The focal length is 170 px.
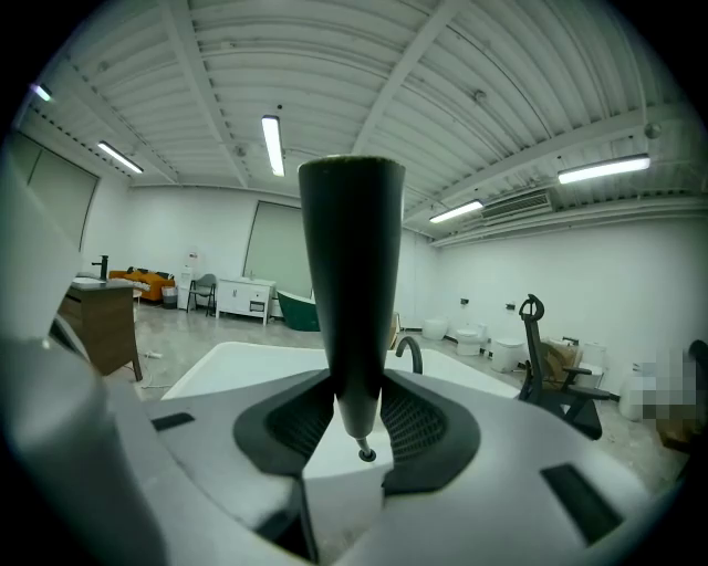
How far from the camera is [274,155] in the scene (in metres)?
1.774

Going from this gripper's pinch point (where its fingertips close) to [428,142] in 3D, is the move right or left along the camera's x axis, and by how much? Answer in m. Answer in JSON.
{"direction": "right", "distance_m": 0.925}

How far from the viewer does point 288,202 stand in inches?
132.29

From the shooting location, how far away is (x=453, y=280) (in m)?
3.991

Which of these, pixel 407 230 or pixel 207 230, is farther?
pixel 407 230

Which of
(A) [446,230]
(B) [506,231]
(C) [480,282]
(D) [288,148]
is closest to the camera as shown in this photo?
(D) [288,148]

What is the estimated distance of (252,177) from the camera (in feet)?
9.119

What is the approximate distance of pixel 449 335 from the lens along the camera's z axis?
12.473ft

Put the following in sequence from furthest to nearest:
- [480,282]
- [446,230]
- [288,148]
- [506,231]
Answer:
[446,230] > [480,282] > [506,231] > [288,148]

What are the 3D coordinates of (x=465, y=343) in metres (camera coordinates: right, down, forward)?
(2.084, 1.110, 2.792)

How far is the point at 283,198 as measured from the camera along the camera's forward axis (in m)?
3.330

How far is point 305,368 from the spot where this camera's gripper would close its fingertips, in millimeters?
923

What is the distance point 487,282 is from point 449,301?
1119 mm

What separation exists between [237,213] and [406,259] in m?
4.207

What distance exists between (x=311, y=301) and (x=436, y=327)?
2.885 metres

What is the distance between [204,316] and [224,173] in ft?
9.556

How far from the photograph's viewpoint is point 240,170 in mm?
2343

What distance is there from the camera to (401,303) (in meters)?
4.263

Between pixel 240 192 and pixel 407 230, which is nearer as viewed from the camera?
pixel 240 192

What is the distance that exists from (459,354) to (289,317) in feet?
10.986

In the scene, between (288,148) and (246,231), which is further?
(246,231)

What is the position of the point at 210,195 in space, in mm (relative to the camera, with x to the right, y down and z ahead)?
(-3269, -2031, 2756)

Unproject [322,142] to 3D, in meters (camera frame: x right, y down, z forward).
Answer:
(-0.482, -2.026, 1.902)

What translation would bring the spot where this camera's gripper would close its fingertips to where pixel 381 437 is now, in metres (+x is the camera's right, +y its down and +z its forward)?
(0.152, 0.852, 0.680)

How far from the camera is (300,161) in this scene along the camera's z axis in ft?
7.731

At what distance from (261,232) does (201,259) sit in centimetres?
144.5

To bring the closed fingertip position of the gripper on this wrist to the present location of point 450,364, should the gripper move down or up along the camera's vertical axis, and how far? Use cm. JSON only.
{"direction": "down", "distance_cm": 48.8}
